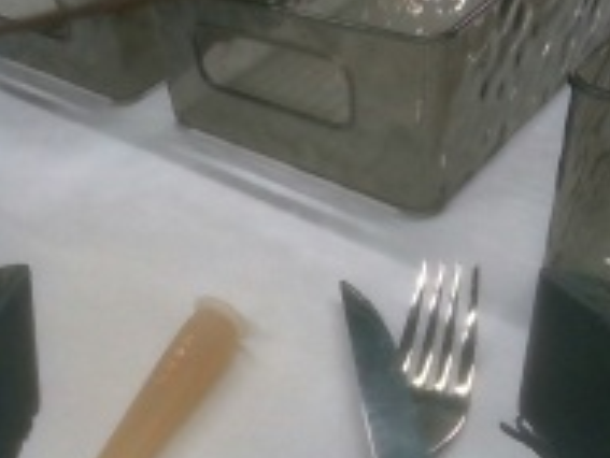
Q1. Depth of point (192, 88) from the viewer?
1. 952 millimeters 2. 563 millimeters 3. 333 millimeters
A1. 3

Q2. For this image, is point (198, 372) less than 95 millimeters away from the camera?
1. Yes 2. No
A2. 2

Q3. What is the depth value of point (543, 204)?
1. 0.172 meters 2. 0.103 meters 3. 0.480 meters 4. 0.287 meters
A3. 4

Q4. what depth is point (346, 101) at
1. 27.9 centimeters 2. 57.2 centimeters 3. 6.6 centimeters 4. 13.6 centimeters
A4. 1

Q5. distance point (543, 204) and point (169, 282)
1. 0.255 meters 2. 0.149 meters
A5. 2

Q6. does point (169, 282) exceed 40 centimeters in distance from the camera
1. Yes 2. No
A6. 2

